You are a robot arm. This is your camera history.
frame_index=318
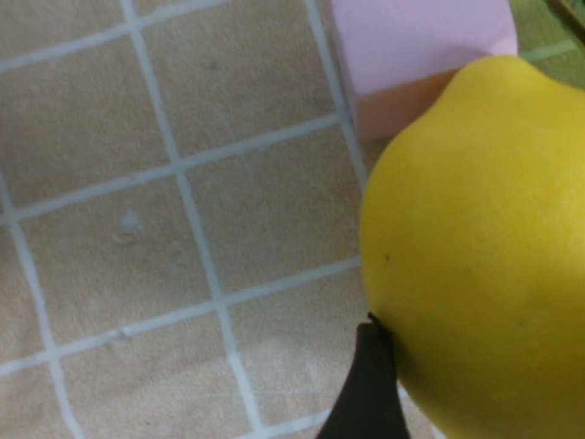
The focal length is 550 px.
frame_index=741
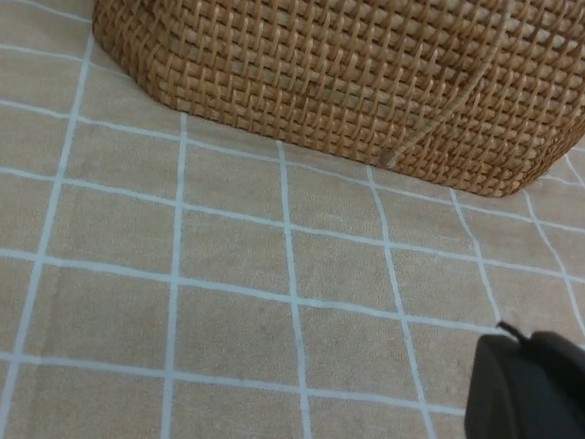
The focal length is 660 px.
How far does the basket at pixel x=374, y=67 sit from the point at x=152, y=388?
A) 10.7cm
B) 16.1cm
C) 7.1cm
B) 16.1cm
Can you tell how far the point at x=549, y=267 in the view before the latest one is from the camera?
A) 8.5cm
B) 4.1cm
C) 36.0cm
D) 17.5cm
A) 8.5cm
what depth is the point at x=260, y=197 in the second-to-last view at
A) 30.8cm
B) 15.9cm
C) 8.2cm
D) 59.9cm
B) 15.9cm
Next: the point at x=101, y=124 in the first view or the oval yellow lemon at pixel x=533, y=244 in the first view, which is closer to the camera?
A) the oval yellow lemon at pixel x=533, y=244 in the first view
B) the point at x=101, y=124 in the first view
A) the oval yellow lemon at pixel x=533, y=244 in the first view
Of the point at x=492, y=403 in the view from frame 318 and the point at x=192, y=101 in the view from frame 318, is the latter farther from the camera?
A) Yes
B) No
A) Yes
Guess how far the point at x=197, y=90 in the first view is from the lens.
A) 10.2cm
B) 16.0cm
B) 16.0cm
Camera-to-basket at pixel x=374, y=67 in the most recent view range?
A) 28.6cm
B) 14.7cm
A) 28.6cm
